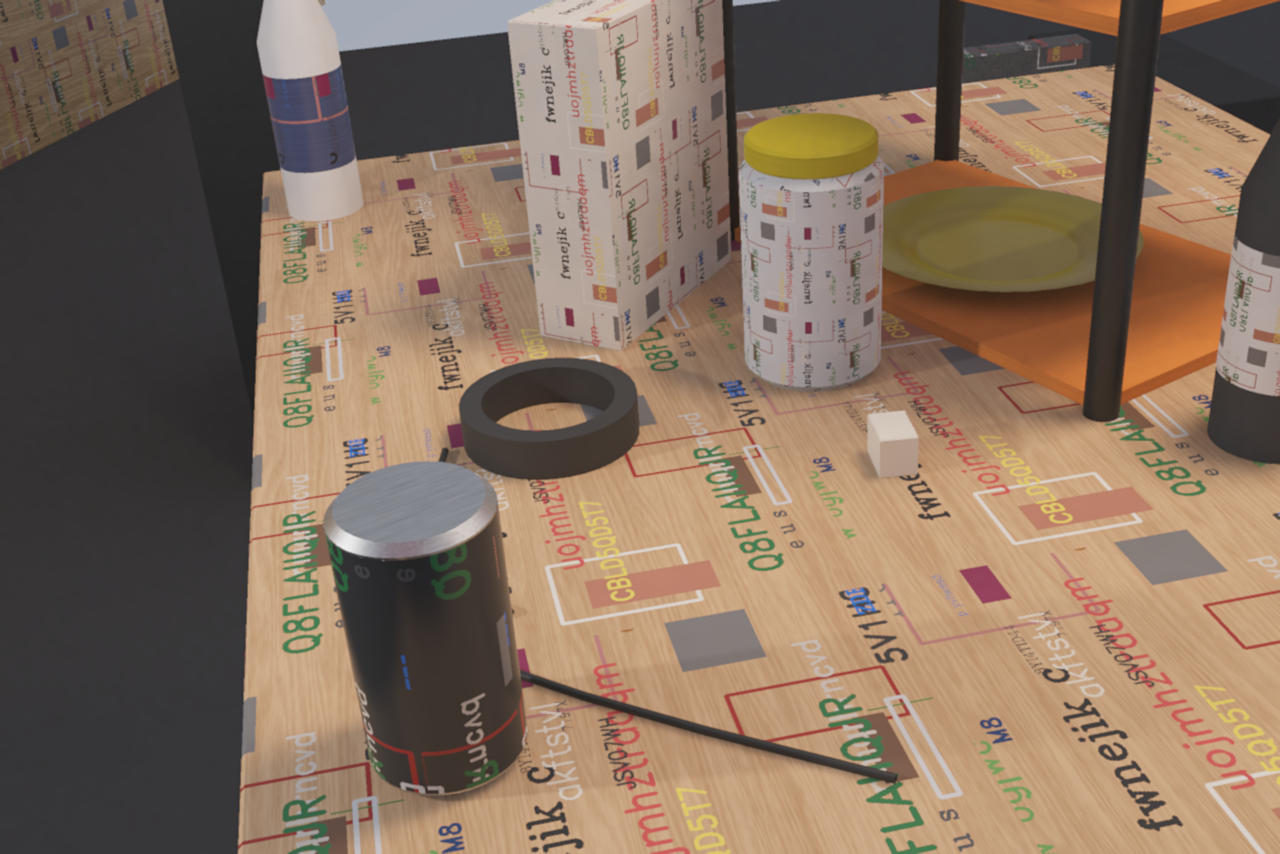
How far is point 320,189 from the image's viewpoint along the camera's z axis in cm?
116.6

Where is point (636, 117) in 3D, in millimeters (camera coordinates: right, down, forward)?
(-2, -188, 898)

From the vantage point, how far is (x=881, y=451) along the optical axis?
77.6 cm

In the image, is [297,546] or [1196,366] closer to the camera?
[297,546]

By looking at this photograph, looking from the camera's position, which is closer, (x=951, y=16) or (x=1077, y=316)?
(x=1077, y=316)

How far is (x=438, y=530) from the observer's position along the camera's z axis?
1.773 ft

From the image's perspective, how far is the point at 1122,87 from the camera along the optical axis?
2.406 ft

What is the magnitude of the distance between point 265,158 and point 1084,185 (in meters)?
1.48

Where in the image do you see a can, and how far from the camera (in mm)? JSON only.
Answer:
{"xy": [428, 625], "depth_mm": 549}

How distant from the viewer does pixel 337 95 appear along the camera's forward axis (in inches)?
45.13

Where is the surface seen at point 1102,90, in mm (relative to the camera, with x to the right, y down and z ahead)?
(420, -306, 1346)

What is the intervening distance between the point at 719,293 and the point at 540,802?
1.613ft

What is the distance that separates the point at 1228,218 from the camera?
1065mm

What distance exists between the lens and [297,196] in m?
1.17

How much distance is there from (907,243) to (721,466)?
29.7 cm

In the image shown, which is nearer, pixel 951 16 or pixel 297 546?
pixel 297 546

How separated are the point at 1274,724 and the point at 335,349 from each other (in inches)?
24.02

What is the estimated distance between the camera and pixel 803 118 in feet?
2.81
